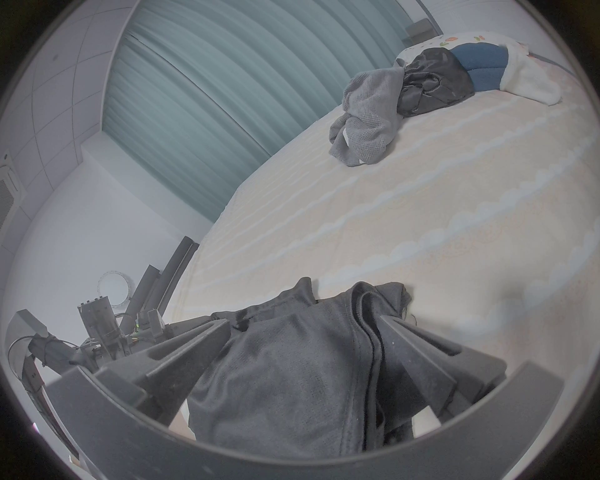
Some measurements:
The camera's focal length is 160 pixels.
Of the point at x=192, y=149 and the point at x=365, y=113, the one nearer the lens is the point at x=365, y=113.
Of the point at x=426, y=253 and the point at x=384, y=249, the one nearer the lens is the point at x=426, y=253.
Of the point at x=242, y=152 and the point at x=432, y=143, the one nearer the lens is the point at x=432, y=143.
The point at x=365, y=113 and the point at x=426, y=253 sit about 22.5 centimeters from each other.
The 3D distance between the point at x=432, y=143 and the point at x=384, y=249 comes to 17.5 centimeters.
